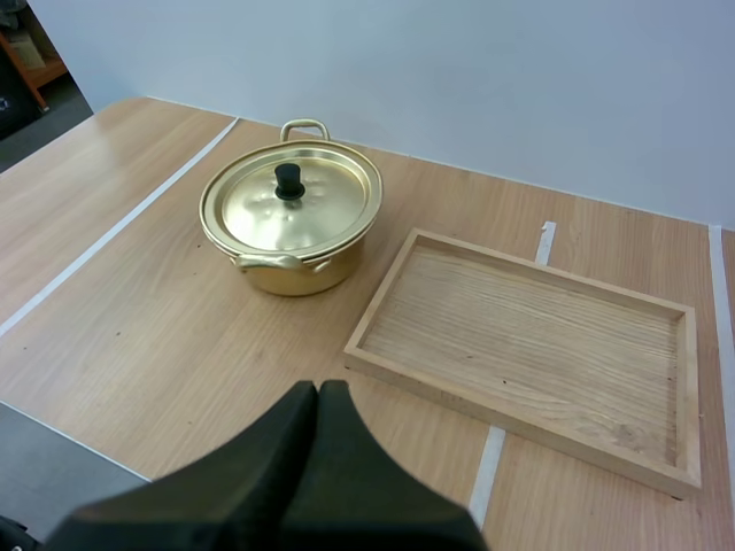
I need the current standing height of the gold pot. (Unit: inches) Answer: 4 inches.
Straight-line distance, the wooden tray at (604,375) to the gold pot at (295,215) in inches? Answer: 11 inches.
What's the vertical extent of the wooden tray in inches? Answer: 1 inch.
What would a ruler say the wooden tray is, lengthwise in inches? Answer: 10 inches.
